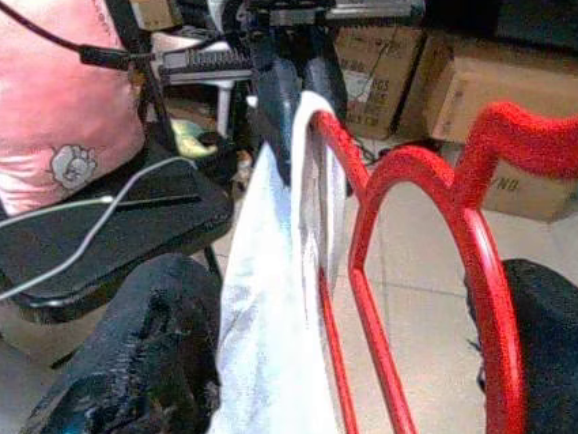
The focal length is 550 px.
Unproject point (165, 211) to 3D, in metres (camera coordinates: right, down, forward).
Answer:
(-0.207, -0.009, 0.911)

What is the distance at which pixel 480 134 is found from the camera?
0.076 meters

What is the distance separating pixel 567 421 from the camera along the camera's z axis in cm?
6.4

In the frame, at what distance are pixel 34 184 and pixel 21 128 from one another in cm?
9.5

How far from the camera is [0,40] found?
75.9cm

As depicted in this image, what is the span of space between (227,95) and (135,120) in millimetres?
773

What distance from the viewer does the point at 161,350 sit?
0.071 metres

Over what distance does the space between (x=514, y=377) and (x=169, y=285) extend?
5.0cm

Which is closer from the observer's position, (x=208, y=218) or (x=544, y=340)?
(x=544, y=340)

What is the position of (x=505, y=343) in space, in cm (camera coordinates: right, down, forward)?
(2.9, 1.7, 7.1)

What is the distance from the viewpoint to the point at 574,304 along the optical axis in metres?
0.073

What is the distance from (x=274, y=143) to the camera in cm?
21.2

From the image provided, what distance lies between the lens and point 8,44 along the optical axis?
30.13 inches

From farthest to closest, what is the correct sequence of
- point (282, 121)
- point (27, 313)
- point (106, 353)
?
point (27, 313)
point (282, 121)
point (106, 353)

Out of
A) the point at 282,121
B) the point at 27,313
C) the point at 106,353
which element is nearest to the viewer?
the point at 106,353

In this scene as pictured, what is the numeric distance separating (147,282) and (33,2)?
0.830 meters

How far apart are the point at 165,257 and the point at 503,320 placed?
0.181ft

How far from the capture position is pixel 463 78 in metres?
1.355

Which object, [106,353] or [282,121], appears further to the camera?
[282,121]

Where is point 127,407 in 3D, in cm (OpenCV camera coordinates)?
(-1.8, 2.1, 6.1)

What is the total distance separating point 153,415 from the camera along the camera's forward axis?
0.063 m
